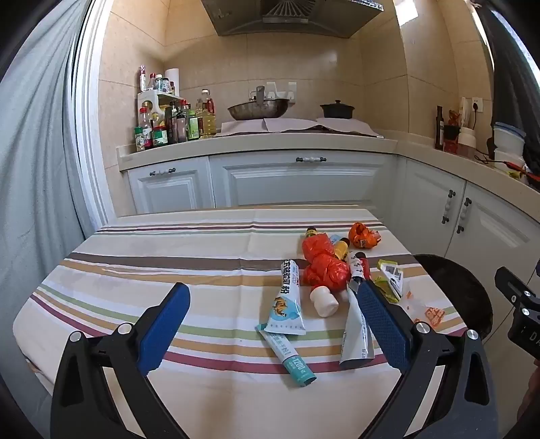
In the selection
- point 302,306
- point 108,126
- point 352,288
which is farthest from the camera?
point 108,126

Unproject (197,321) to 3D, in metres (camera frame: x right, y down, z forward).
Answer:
(-0.090, 0.114, 0.218)

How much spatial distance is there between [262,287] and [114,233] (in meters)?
0.44

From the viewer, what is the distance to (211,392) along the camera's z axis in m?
0.14

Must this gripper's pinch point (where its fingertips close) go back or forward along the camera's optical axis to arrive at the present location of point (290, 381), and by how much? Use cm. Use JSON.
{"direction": "forward", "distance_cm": 2.1}

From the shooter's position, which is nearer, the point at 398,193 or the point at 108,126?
the point at 108,126

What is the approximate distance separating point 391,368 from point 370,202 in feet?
2.75

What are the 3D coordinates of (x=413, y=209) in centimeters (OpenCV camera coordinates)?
(58.6, -7.0, 71.4)

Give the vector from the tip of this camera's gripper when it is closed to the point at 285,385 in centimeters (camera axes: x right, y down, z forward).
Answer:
(1.2, 11.0, 1.8)

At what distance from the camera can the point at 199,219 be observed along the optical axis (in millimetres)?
484

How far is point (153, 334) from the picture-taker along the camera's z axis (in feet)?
0.22

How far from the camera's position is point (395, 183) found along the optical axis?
0.82m

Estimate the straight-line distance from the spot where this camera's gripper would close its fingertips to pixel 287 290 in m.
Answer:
0.11

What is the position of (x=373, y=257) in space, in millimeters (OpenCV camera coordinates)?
(170, 52, 319)

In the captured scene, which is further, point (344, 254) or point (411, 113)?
point (411, 113)

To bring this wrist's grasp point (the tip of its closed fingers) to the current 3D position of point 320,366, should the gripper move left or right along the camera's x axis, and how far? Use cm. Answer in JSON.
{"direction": "right", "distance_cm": 4.6}

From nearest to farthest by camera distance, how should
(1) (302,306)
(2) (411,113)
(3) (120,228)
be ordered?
1. (1) (302,306)
2. (3) (120,228)
3. (2) (411,113)

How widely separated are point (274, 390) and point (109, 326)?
8.86 inches

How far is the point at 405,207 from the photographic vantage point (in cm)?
77.3

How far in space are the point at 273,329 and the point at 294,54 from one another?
1.46 metres

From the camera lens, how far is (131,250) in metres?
0.36

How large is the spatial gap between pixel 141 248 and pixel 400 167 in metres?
0.98

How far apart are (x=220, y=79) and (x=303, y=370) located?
143.5cm

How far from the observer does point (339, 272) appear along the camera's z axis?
24.0cm

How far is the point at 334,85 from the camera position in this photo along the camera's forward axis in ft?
3.58

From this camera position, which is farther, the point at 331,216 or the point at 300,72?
the point at 300,72

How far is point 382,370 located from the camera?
146mm
